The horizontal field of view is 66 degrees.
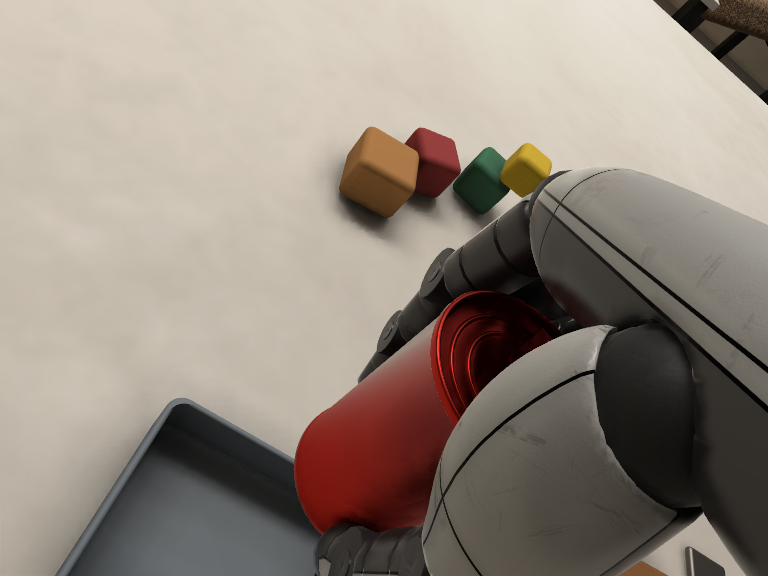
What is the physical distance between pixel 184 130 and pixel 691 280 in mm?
465

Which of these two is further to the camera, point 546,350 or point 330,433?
point 330,433

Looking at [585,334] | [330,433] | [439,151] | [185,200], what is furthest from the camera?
[439,151]

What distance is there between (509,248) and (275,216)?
0.341 meters

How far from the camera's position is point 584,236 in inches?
5.16

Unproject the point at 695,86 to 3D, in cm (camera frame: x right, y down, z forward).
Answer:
(75.2, -48.7, 141.5)

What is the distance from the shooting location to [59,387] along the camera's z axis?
1.115 ft

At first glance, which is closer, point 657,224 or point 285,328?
point 657,224

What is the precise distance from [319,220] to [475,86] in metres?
0.404

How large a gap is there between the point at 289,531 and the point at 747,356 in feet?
1.095

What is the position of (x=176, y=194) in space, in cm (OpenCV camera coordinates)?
(-16.0, -7.2, 45.2)

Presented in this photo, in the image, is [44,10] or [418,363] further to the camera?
[44,10]

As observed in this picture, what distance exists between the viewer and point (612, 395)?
3.83 inches

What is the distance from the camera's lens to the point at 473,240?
0.662 feet

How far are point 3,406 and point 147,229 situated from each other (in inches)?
6.02

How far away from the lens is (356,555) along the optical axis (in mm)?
171

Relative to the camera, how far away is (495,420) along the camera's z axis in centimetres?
10.9

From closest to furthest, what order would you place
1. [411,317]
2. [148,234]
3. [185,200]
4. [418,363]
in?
[418,363], [411,317], [148,234], [185,200]

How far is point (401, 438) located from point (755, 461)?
0.107m

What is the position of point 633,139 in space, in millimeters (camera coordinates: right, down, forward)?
(435, -259, 1021)

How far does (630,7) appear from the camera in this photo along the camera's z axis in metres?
1.465

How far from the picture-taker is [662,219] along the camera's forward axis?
115mm

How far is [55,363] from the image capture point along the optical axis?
345mm
